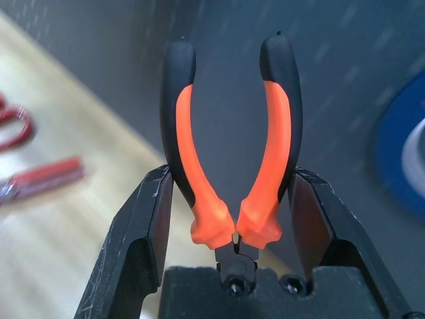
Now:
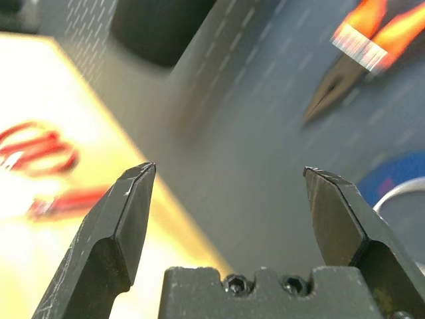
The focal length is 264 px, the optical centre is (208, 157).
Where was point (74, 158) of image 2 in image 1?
[31, 127]
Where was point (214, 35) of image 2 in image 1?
out of view
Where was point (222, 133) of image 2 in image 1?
[200, 67]
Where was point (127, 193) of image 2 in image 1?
on the gripper
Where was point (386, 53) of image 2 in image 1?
out of view
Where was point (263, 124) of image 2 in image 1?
[250, 45]
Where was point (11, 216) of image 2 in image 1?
out of view
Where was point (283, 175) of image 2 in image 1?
hidden
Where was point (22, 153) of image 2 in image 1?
out of view
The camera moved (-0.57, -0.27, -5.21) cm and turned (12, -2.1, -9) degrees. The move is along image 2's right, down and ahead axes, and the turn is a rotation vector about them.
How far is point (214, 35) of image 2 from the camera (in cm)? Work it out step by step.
In image 1: out of view, so can't triangulate
Estimated depth ≈ 28.0 cm
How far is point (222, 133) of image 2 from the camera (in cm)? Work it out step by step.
In image 1: (200, 67)
Lens distortion: small
Corrected for the turn = (200, 67) rotated by (-12, 2.1, 9) degrees = (219, 126)
Shift in y = 126 - 133 = -7 px, too small to triangulate
Estimated depth ≈ 30.0 cm
